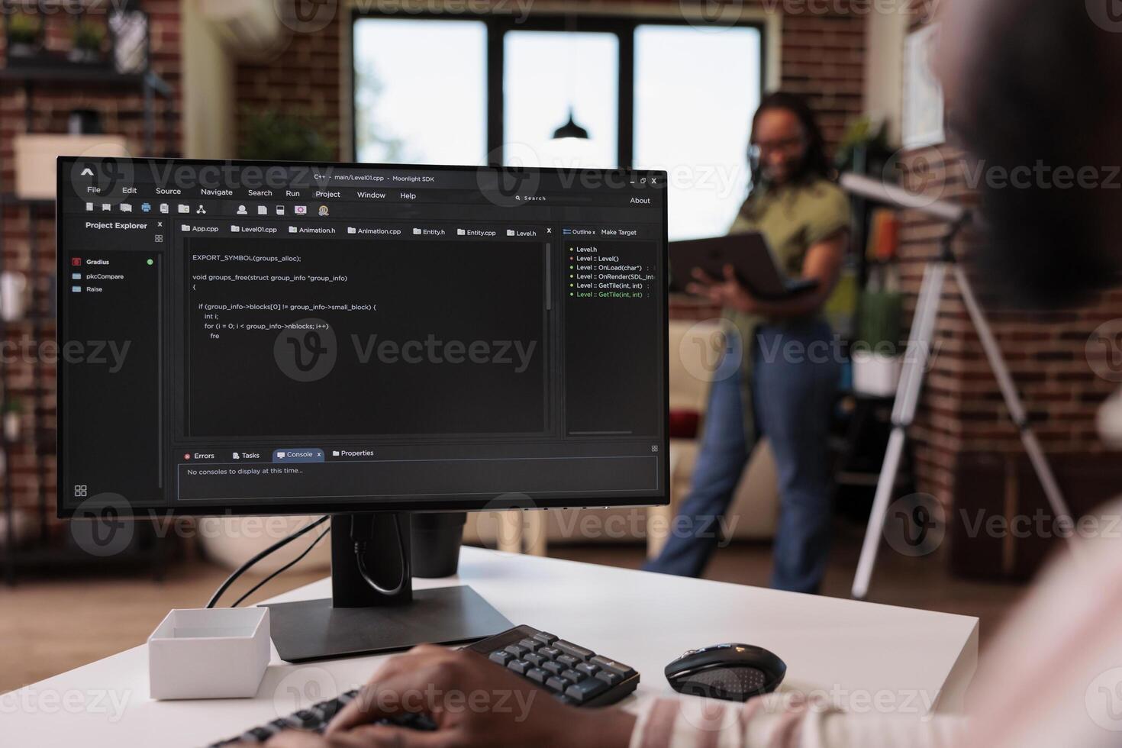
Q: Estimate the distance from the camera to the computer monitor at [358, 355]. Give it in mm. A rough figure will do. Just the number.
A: 1200
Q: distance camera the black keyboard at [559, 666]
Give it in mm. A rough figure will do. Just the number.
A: 1084
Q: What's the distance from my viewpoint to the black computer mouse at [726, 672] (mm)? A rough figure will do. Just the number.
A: 1085
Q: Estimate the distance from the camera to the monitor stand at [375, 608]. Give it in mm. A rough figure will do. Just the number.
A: 1246
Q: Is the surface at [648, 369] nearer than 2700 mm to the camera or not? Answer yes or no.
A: Yes
